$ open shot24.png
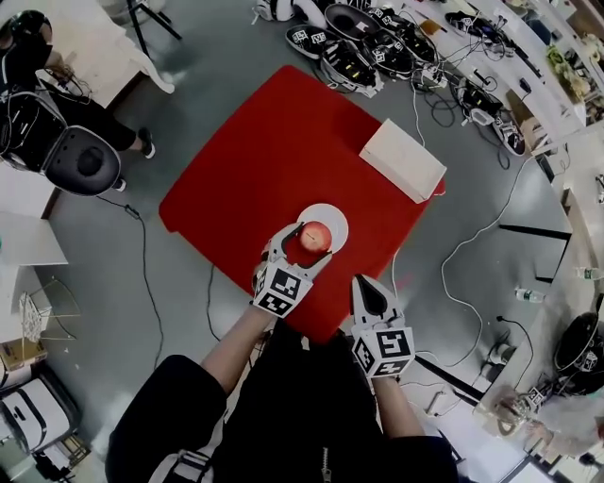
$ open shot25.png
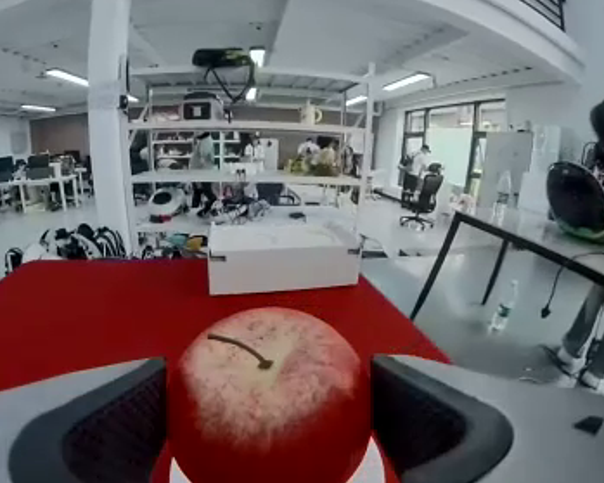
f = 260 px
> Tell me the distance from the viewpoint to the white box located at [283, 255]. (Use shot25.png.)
Roughly 0.40 m.
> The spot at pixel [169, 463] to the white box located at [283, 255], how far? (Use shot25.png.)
Roughly 0.30 m.
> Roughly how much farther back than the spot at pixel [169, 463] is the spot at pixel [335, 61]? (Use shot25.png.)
Roughly 3.80 m.
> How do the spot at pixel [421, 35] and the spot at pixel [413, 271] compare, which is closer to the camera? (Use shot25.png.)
The spot at pixel [413, 271].
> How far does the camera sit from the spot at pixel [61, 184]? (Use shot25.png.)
Roughly 3.91 m.
